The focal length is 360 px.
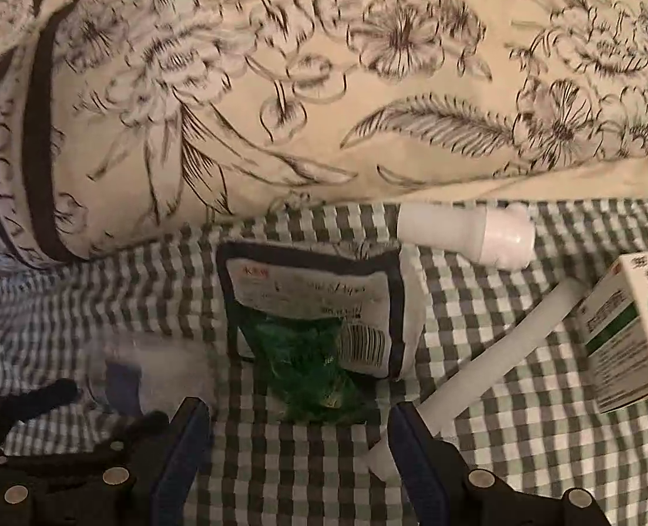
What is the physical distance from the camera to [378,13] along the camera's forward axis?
7.55 inches

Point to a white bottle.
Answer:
(470, 235)

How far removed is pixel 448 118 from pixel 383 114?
48mm

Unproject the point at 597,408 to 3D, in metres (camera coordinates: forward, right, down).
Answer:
(0.173, 0.185, 0.088)

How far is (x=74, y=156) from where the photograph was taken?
0.225m

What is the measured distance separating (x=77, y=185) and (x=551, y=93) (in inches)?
14.70

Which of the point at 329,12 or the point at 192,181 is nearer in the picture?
the point at 329,12

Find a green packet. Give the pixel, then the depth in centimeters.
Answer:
[312, 376], 18.1 centimeters

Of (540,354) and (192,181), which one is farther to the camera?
(192,181)

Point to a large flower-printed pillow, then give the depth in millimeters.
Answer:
(300, 65), 204 millimeters

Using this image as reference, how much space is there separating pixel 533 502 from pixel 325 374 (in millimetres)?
130

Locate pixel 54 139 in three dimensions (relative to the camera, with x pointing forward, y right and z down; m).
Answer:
(0.220, -0.213, -0.110)

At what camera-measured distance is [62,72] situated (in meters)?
0.209

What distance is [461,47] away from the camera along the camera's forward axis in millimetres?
199

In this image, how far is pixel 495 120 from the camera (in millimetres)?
229

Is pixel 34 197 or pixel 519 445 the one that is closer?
pixel 519 445

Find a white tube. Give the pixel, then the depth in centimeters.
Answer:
(482, 370), 19.4 centimeters

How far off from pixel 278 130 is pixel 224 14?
96 mm

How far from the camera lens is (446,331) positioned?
21.7 centimetres

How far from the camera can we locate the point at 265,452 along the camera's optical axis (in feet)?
0.658

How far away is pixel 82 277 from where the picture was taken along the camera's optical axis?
284 millimetres

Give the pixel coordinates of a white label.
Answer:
(318, 300)
